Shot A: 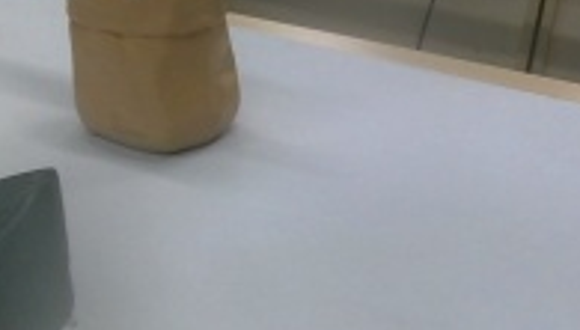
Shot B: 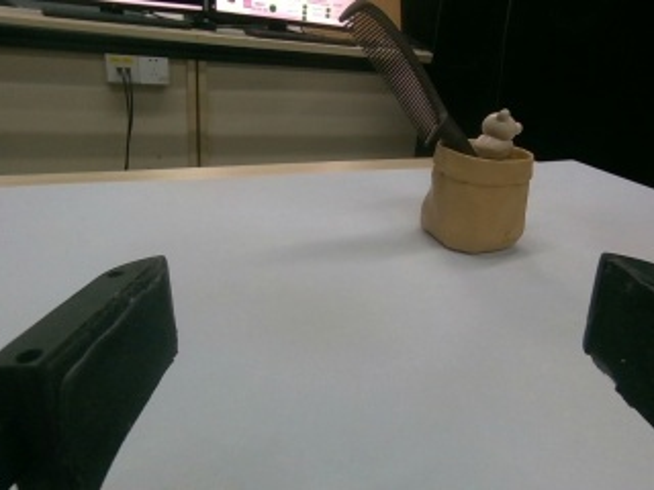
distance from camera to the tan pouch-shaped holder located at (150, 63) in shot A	12 inches
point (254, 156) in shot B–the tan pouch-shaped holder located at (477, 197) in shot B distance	54 inches
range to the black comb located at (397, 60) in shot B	12 inches
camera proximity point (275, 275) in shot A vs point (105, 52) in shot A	Point (275, 275) in shot A
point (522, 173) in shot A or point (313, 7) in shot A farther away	Point (313, 7) in shot A
